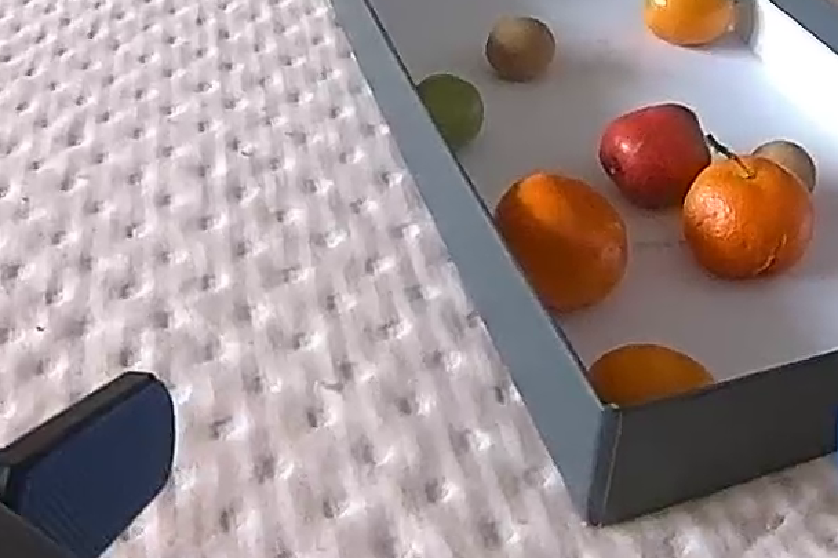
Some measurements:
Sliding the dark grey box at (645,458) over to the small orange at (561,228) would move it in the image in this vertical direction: up.
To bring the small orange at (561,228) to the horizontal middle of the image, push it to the left.
